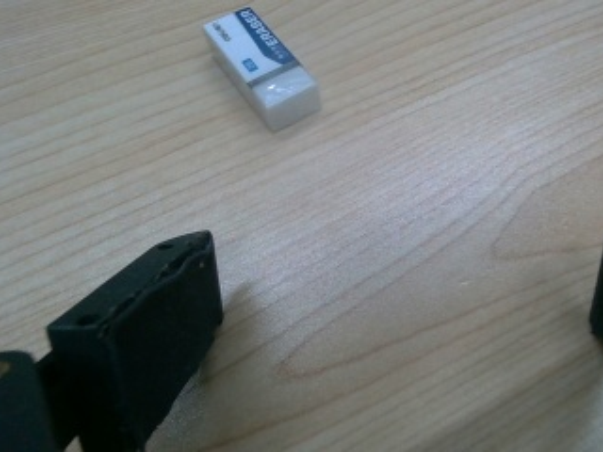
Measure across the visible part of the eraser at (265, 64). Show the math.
True span ~ 1.8 cm
Opposite edges: (238, 86), (285, 49)
Apparent span = sqrt((285 - 238)**2 + (86 - 49)**2) = 60 px
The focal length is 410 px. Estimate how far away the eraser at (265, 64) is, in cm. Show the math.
Depth = focal length * true span / apparent span = 410 * 1.8 / 60 = 12.3 cm
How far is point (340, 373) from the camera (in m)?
0.094
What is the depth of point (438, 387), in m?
0.093
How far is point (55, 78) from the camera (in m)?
0.135
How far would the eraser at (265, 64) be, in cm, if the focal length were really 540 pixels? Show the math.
Depth = focal length * true span / apparent span = 540 * 1.8 / 60 = 16.2 cm
